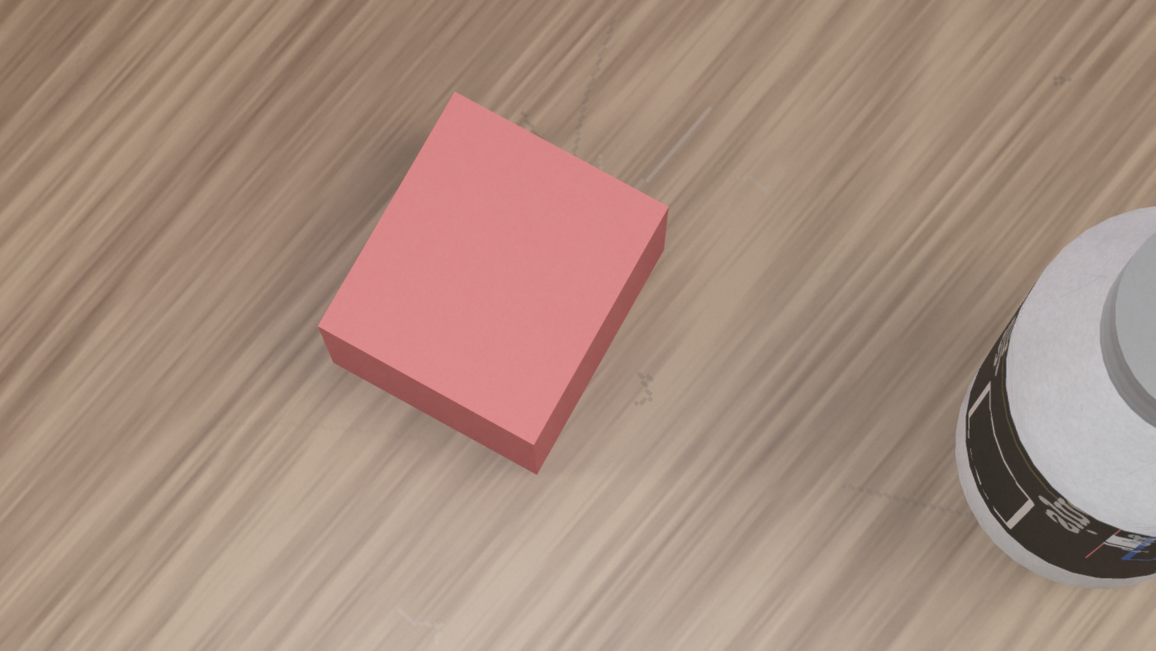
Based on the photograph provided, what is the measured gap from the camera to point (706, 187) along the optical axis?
0.536 metres

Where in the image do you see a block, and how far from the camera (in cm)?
(495, 282), 50.1 cm

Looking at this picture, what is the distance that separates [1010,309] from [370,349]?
112 millimetres

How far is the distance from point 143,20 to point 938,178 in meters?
0.141

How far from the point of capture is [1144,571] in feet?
1.639

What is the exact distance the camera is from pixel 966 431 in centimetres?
51.1

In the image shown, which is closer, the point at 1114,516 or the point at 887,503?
the point at 1114,516

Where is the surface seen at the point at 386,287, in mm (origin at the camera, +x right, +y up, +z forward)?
(-31, 6, 501)

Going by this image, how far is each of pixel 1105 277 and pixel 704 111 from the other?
0.116m

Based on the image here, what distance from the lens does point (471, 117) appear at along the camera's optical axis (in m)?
0.506

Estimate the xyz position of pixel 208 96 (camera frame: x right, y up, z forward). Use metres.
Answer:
(-0.064, 0.040, 0.540)

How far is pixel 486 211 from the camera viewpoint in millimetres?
503

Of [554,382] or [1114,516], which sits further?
[554,382]

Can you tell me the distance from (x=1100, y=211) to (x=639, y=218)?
0.283 feet

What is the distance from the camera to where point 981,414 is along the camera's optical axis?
492 mm

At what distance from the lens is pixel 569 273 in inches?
19.73

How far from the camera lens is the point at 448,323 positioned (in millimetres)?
500

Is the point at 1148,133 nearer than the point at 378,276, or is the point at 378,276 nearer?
the point at 378,276
